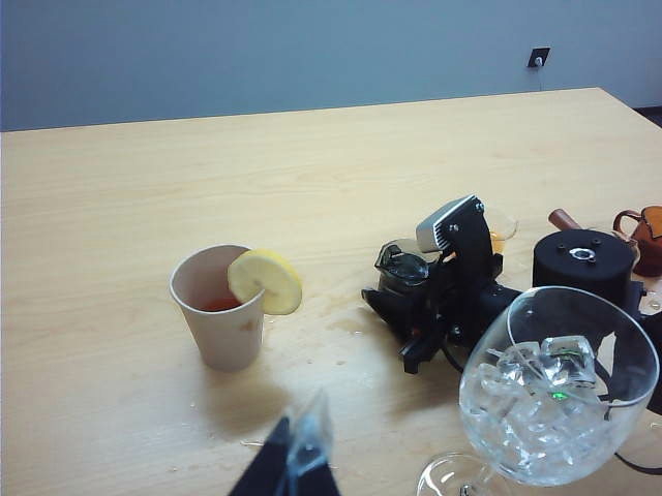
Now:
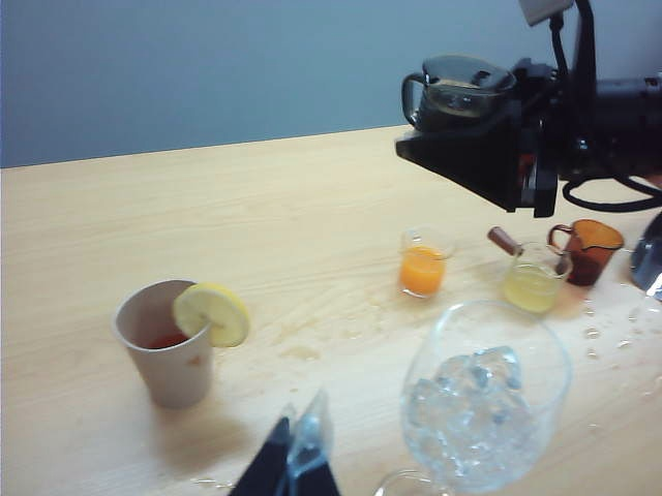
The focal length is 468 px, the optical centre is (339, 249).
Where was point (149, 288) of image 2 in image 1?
[205, 252]
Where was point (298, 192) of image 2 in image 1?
[350, 164]
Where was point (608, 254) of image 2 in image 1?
out of view
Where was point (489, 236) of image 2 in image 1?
[550, 218]
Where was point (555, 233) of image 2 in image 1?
[623, 218]
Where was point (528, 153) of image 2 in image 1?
moved
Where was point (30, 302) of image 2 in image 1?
[89, 258]
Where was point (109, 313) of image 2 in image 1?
[166, 273]
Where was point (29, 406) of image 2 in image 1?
[86, 359]
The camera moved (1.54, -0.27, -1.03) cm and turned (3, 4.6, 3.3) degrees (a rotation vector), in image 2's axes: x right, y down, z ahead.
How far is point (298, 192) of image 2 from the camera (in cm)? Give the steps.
Same point in image 1: (350, 164)
Lens distortion: small
Without the rotation = (350, 164) rotated by (-3, -4.6, -3.3) degrees = (308, 190)
Parallax in x = 308 - 298 = 10 px
Pixels from centre = 308 - 339 = -31 px
Depth = (focal length * move right - pixels from centre * move ahead) / parallax = (468 * 1.54 - (-31) * (-1.03)) / 10 = (720.72 - 31.93) / 10 = 688.79 / 10 = 68.9 cm
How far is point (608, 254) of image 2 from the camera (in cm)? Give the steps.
Same point in image 1: out of view, so can't triangulate
Estimated depth: about 53.9 cm
